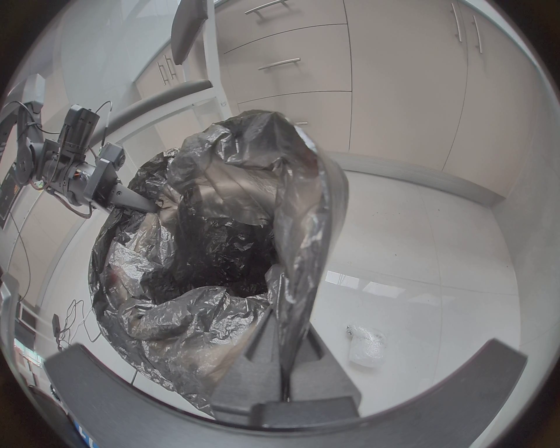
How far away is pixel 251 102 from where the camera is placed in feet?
1.65

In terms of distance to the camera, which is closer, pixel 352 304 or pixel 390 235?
pixel 352 304

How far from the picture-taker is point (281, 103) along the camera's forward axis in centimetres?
47.1

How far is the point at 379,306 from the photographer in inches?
10.83

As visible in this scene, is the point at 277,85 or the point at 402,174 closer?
the point at 277,85

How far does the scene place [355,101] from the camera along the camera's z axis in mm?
370

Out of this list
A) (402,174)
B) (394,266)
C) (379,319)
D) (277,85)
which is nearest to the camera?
(379,319)

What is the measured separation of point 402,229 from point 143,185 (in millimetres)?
617

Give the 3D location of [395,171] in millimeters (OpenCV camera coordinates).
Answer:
(480, -222, 521)

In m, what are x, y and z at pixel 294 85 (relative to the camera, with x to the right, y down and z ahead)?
(0.047, -0.474, 0.401)

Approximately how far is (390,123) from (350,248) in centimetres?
43.0

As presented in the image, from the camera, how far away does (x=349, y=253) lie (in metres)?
0.38

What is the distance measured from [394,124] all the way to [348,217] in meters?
0.35

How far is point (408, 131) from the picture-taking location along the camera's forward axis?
0.35 meters

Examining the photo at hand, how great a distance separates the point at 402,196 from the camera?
477 millimetres

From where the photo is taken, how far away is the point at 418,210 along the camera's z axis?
421 millimetres

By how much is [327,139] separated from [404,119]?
0.28 metres

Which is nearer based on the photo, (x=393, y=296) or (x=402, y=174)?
(x=393, y=296)

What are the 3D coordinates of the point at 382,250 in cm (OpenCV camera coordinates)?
(27.8, 7.1, 36.3)

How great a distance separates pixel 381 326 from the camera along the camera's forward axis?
24.7cm

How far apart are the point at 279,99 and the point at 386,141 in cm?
41.4

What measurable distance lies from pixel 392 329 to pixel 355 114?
611mm

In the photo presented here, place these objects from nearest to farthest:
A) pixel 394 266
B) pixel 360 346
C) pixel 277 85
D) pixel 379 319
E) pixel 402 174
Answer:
pixel 360 346, pixel 379 319, pixel 394 266, pixel 277 85, pixel 402 174
